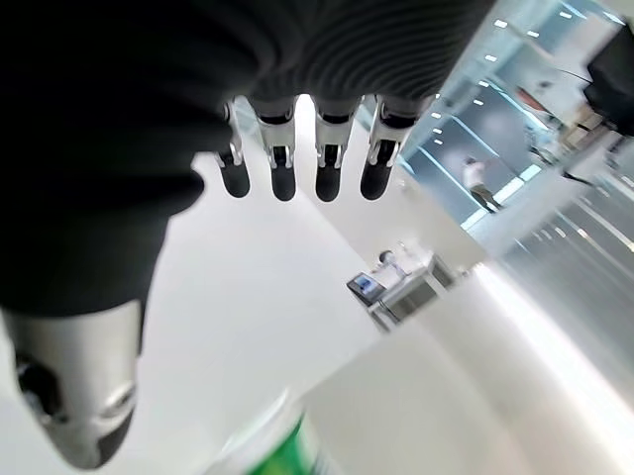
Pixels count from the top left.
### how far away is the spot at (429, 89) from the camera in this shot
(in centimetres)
8.1 centimetres

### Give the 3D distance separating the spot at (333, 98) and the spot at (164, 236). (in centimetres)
5.6 centimetres

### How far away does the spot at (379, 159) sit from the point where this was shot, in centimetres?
15.8 centimetres

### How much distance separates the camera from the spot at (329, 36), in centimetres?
6.3 centimetres

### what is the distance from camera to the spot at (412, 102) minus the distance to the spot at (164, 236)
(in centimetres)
3.0 centimetres

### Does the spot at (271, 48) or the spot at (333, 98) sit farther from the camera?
the spot at (333, 98)

